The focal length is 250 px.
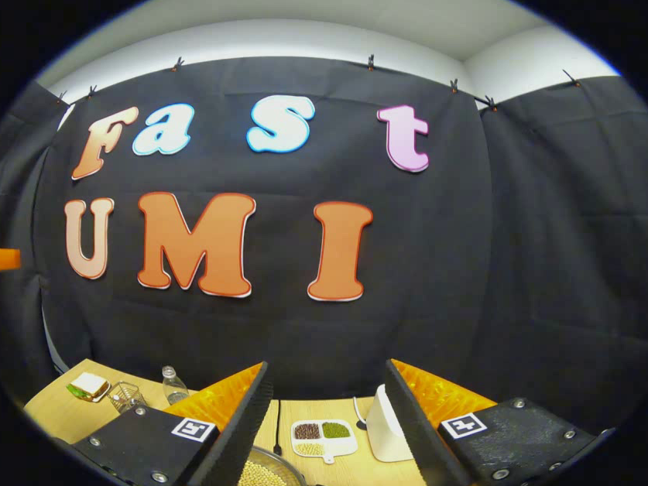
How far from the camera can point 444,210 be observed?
2.180 ft

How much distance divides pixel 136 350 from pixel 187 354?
20.4 centimetres

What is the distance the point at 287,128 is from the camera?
1.898ft

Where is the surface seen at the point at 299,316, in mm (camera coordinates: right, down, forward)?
(-64, 213, 611)

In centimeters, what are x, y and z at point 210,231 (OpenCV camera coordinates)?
(-27.1, -3.4, 55.3)

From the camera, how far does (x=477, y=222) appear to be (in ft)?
2.27

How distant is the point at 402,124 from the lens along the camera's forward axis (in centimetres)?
62.8

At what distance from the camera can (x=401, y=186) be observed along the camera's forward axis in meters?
0.63

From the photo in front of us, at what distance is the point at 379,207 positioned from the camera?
62.4 cm

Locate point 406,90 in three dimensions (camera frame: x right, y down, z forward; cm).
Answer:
(26.5, -57.3, 63.9)

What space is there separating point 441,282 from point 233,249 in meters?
0.59

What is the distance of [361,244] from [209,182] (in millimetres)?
424

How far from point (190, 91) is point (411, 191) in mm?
729

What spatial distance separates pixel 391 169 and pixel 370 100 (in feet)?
0.86

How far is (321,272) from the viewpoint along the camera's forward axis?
0.60 metres

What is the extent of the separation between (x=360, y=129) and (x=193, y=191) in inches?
18.74

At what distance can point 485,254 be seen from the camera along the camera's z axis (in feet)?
2.31

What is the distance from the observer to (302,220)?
59.3cm
